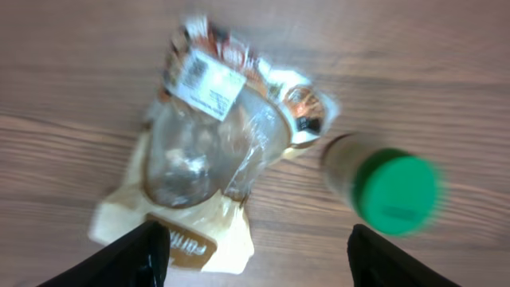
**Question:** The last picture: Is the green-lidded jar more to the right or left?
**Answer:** right

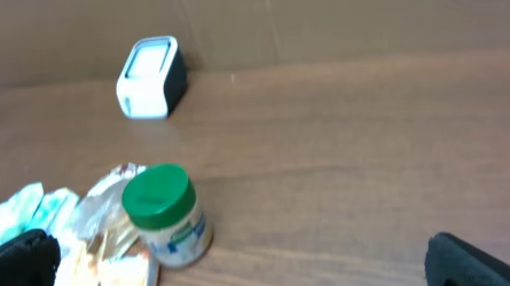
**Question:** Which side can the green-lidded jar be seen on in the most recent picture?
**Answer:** left

